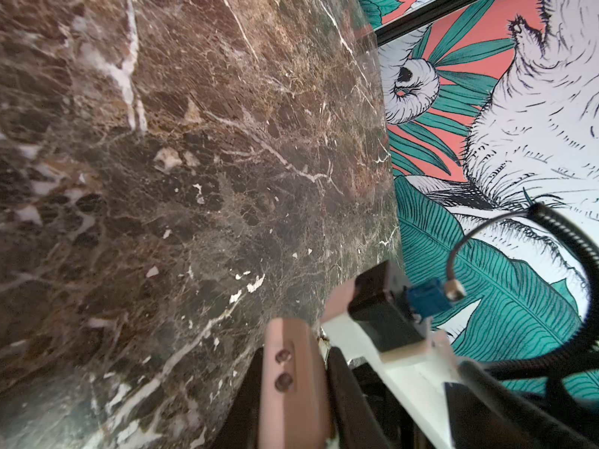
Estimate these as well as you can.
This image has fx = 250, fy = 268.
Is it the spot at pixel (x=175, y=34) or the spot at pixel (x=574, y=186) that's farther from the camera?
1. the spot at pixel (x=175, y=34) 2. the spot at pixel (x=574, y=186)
2.
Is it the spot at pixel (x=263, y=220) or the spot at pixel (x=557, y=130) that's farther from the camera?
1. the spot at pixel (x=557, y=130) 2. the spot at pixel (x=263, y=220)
1.
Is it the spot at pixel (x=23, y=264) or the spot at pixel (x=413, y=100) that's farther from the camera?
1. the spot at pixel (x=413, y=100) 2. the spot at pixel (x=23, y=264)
1.
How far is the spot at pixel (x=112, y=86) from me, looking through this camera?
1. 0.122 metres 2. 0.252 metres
1.
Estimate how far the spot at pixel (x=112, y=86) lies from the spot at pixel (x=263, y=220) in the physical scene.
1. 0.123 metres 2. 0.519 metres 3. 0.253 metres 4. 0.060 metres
1.
